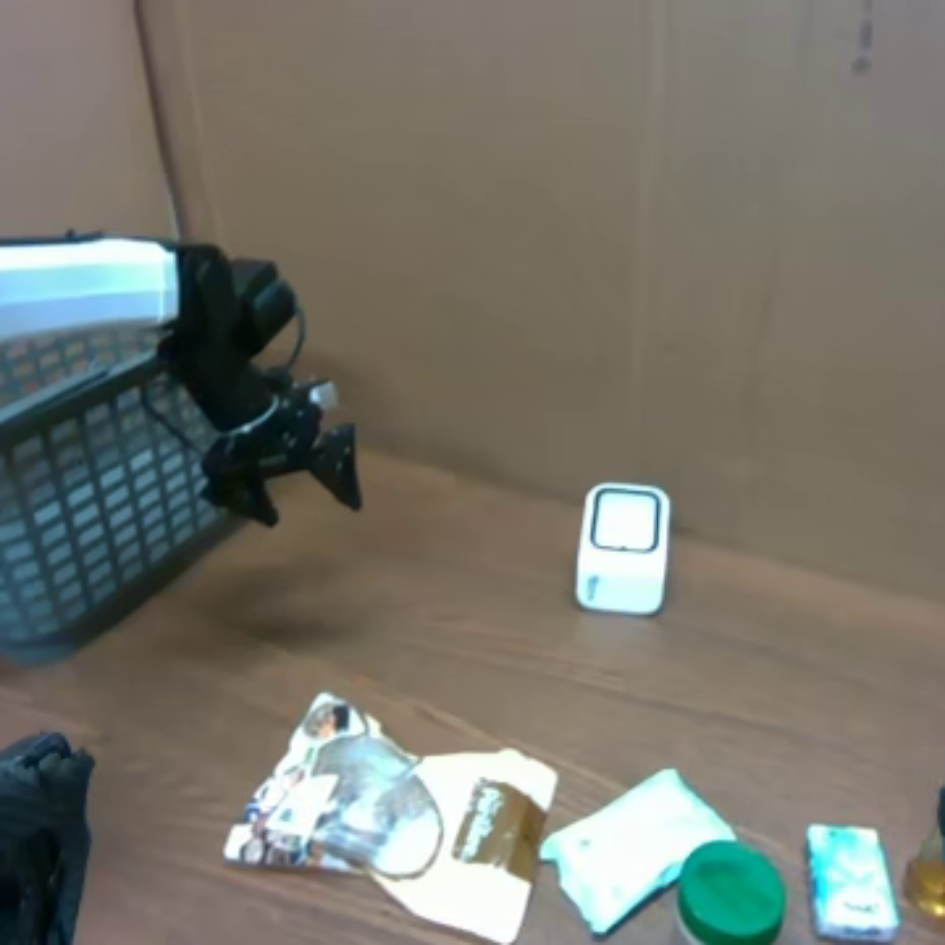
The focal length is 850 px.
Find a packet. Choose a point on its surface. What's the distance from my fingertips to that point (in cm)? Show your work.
Where the fingertips would meet: at (534, 781), depth ~ 9.5 cm
Packet: at (623, 851), depth ~ 62.6 cm
Ahead = object depth - fingertip depth = 62.6 - 9.5 = 53.1 cm
Right of the fingertips ~ 6.5 cm
Down from the fingertips ~ 24.8 cm
Straight-line distance = sqrt(ahead**2 + right**2 + down**2) = sqrt(53.1**2 + 6.5**2 + 24.8**2) = 59.0 cm
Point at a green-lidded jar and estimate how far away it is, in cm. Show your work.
Location: (733, 901)
Opposite edges: (678, 892), (783, 892)
Size in pixels = 783 - 678 = 105 px
Physical size ~ 6.5 cm
Depth = focal length * physical size / size in pixels = 850 * 6.5 / 105 = 52.6 cm
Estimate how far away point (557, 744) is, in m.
0.74
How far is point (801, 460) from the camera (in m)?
0.91
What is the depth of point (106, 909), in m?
0.61
